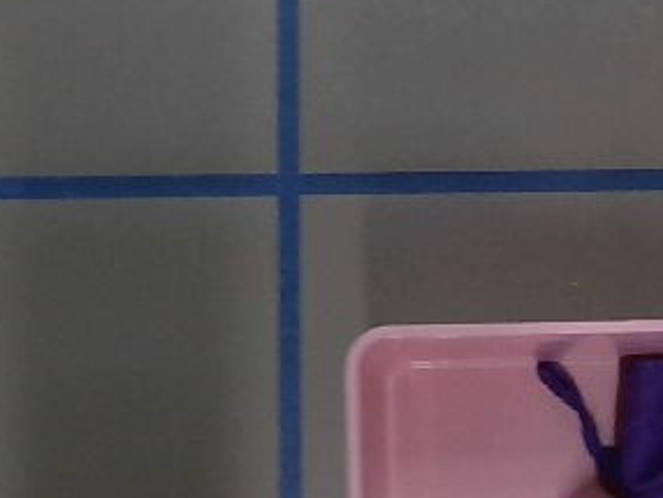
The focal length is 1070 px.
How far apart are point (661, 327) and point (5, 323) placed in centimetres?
28.1

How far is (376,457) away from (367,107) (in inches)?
6.17

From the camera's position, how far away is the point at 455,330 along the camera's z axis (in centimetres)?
36.8

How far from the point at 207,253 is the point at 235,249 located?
1.2cm

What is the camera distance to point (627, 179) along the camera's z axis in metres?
0.469

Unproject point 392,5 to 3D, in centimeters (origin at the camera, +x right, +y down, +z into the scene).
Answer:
(2.8, -11.1, 48.9)

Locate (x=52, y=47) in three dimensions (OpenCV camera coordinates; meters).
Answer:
(-0.122, -0.090, 0.500)

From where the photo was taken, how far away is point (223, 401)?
1.546ft

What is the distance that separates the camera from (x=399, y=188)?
478 millimetres

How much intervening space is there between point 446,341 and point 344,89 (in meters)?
0.150

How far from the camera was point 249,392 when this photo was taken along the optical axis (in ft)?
1.545

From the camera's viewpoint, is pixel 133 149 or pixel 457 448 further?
pixel 133 149

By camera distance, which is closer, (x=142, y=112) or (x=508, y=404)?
(x=508, y=404)

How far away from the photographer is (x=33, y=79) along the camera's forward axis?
1.636 ft

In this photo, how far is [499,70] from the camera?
0.481 metres

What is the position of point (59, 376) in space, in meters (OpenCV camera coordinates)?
(-0.115, 0.055, 0.479)

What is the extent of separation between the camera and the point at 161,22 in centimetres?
49.7

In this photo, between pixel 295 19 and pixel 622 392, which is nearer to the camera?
pixel 622 392

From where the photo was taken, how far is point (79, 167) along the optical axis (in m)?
0.491

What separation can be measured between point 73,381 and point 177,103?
0.129 meters

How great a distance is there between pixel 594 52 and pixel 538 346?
150 millimetres
